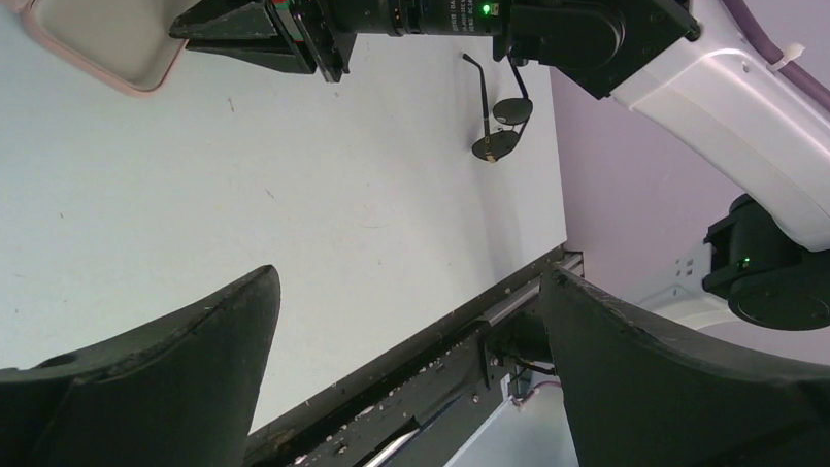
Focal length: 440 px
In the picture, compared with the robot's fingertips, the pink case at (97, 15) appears higher.
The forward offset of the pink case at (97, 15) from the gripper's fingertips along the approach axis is 0.173 m.
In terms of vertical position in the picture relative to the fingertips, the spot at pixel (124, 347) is further down.
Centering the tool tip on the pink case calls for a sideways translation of 0.181 m to the left.
